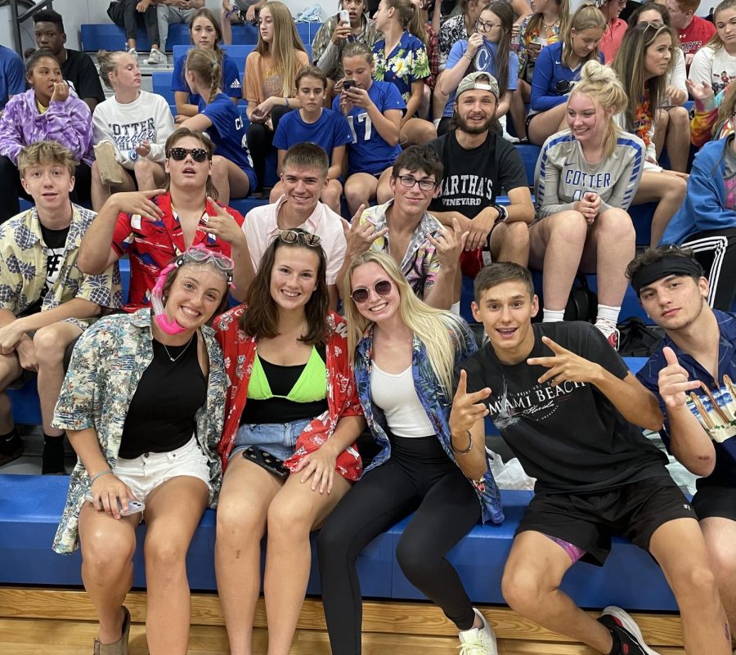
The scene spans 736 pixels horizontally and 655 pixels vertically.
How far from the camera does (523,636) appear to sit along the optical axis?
2.01m

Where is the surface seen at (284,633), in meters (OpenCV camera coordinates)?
(-0.20, 0.73, 1.78)

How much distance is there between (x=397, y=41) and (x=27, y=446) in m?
2.72

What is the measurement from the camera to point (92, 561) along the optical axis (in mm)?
1765

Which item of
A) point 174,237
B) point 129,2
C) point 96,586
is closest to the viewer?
point 96,586

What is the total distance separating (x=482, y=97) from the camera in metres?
2.77

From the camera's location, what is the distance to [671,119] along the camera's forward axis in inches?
141

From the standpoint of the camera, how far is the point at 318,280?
2.10 meters

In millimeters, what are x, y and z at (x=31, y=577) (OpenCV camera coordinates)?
(-948, 705, 2086)

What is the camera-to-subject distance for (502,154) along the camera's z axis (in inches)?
111

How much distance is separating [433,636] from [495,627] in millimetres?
170

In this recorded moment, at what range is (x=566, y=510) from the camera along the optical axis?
189 cm

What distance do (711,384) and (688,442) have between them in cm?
20

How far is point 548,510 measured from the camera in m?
1.90

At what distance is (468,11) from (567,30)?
937 millimetres

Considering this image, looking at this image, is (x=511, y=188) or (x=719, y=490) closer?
(x=719, y=490)

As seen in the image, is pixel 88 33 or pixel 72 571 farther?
pixel 88 33

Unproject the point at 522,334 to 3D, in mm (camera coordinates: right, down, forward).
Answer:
(387, 16, 1859)

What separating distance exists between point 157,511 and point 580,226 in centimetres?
173

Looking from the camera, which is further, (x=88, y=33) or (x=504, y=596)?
(x=88, y=33)

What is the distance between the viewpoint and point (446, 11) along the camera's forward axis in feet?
17.9

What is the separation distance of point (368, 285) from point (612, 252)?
1107 millimetres

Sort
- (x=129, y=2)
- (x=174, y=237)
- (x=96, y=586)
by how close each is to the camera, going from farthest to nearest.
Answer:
(x=129, y=2) > (x=174, y=237) > (x=96, y=586)
